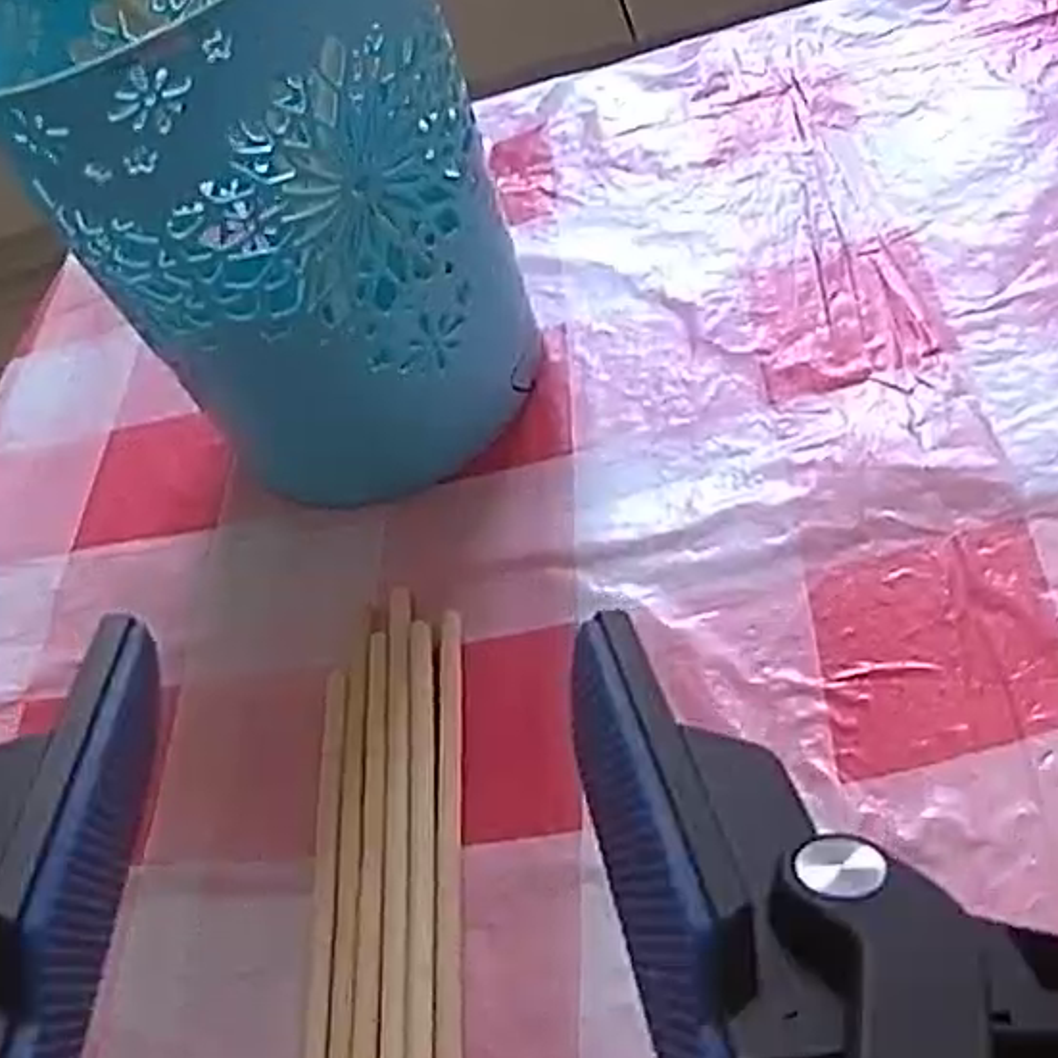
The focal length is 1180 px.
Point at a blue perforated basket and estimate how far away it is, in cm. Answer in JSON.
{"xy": [267, 179], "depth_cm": 26.0}
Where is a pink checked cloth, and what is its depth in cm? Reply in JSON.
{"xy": [1026, 421], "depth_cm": 25.8}
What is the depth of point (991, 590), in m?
0.232
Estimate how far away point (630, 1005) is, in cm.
20.0
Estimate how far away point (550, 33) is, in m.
1.199
